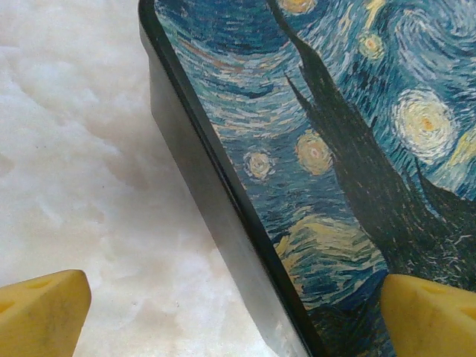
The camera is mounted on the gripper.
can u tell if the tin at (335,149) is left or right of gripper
right
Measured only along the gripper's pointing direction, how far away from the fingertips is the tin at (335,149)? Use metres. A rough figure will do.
0.03 m
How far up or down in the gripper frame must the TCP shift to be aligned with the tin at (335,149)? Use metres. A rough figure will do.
0.04 m up
